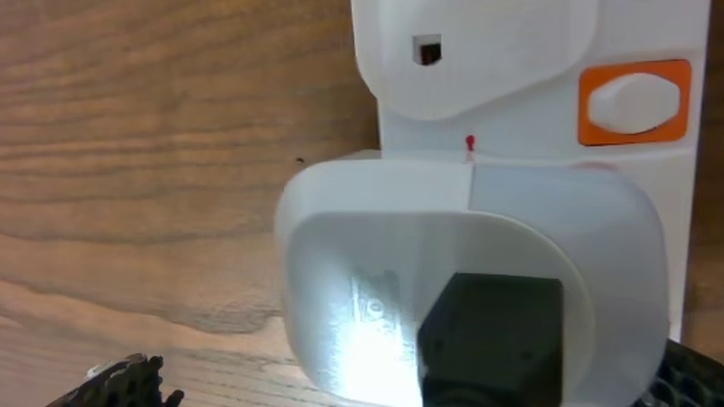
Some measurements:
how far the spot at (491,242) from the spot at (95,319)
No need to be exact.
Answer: 19cm
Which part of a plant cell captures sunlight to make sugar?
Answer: The chloroplast
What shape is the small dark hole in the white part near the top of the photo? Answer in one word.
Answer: Square
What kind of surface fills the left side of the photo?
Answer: It is a brown surface with a visible wood grain.
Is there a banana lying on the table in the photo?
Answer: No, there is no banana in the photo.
